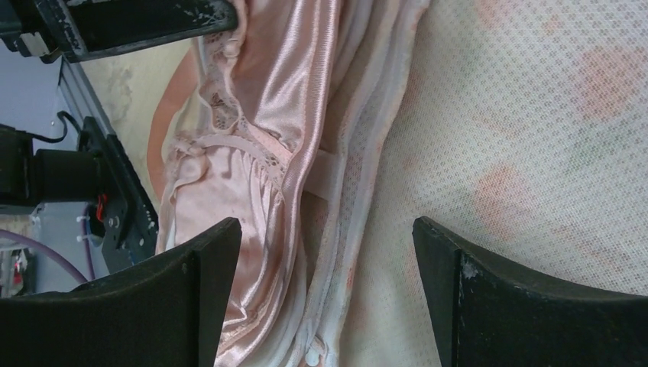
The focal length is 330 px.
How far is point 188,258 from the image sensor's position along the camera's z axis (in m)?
0.10

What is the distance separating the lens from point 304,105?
156 mm

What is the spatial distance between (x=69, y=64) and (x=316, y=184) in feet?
1.99

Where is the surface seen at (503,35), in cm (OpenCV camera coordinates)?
(6.8, -6.0, 12.9)

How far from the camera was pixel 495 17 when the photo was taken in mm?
130

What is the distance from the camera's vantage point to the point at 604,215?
0.11 m

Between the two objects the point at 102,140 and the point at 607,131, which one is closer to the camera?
the point at 607,131

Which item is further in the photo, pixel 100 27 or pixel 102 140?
pixel 102 140

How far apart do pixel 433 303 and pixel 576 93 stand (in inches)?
3.54

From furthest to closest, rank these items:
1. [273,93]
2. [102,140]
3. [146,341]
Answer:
[102,140]
[273,93]
[146,341]

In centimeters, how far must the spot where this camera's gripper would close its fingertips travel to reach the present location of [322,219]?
2.4

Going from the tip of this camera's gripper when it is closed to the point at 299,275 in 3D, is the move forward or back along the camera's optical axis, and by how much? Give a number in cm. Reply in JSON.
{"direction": "forward", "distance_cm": 2.0}

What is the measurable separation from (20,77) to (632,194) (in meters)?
0.77

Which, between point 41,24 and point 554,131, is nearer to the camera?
point 554,131

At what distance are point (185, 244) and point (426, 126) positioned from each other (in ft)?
0.36

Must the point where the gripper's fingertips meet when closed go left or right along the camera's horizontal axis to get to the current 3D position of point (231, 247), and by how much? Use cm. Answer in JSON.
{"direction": "left", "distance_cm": 3.9}

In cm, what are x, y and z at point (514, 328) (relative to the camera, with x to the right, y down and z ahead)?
(3.9, 2.9, 6.8)

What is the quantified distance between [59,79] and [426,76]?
68.8cm

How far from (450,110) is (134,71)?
37.1cm

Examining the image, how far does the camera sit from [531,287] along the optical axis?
7.1cm

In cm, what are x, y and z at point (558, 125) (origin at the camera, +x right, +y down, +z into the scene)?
(8.2, -2.3, 11.7)

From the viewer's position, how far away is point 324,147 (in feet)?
0.55

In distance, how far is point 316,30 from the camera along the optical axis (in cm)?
15.0

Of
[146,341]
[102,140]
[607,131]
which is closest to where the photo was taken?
[146,341]

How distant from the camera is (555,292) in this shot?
6.4cm

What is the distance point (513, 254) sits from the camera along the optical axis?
0.13 metres

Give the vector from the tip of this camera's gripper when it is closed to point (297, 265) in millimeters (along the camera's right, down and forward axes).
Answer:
(-15, 24, 19)
